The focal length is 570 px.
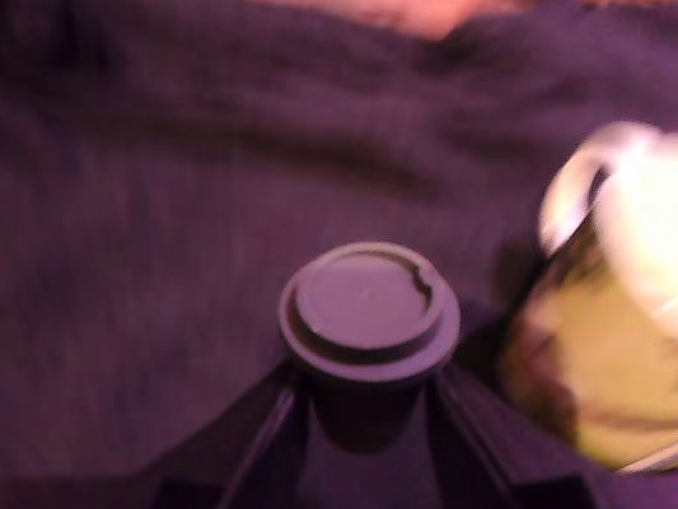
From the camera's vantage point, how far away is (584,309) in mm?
163

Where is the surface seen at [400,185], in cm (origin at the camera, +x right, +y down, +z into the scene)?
(2.7, -3.1, 25.5)

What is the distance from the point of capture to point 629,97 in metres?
0.296

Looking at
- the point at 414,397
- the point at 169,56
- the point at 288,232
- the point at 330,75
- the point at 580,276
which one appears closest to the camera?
the point at 414,397

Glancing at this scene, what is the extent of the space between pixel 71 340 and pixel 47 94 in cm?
10.8

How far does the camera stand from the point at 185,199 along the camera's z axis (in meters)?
0.228

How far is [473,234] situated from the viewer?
250 millimetres

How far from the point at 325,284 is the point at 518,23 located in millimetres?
252

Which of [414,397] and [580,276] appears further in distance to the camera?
[580,276]

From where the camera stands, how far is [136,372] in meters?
0.180

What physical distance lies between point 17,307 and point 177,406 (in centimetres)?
6.1

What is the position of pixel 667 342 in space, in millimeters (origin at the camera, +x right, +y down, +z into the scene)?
(81, 22, 142)

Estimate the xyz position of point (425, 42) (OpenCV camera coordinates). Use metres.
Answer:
(0.046, -0.113, 0.305)

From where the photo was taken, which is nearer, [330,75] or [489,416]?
[489,416]

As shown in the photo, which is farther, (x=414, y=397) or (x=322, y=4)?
(x=322, y=4)

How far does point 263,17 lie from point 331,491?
0.209m

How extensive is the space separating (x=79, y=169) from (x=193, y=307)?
0.248ft

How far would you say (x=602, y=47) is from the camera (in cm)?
30.7

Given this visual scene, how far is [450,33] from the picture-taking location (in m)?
0.308

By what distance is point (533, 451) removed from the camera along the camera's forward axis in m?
0.083

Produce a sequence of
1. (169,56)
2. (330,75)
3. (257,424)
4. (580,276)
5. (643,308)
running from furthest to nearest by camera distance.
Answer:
(330,75) → (169,56) → (580,276) → (643,308) → (257,424)

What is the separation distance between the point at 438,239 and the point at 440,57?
4.58 inches

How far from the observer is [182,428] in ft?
0.567
